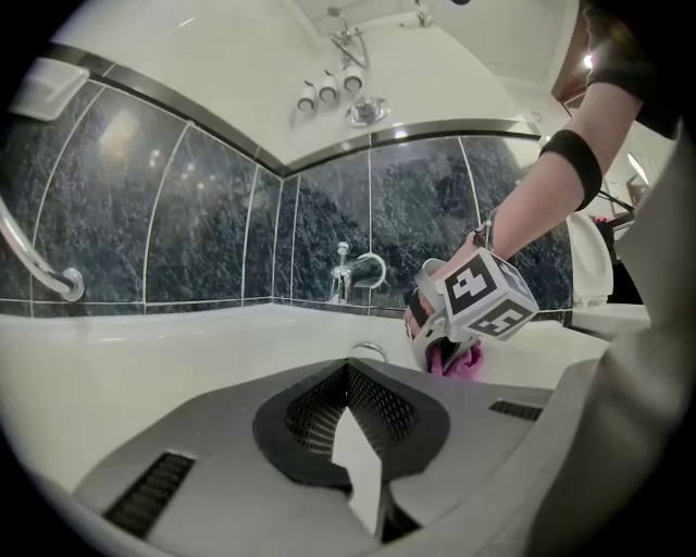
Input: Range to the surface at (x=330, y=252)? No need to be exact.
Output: approximately 41 centimeters
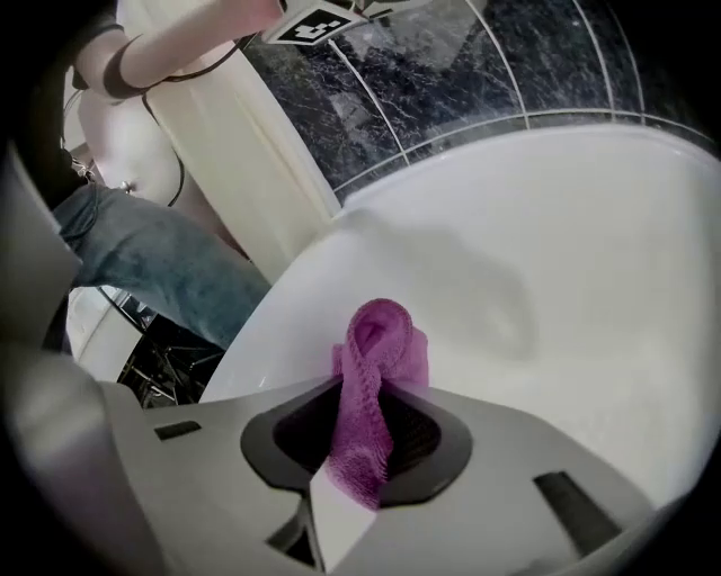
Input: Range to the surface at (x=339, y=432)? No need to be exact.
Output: approximately 7 centimeters
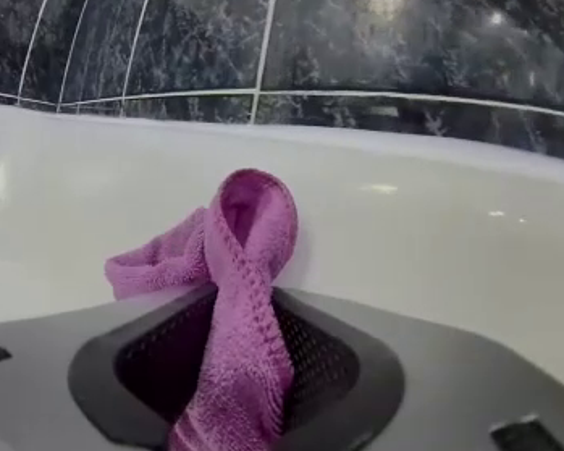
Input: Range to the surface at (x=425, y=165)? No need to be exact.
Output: approximately 10 centimeters
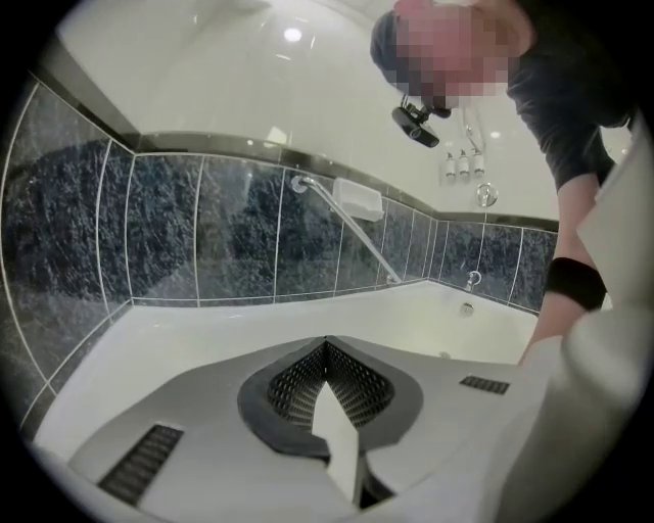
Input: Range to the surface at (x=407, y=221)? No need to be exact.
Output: approximately 72 centimeters
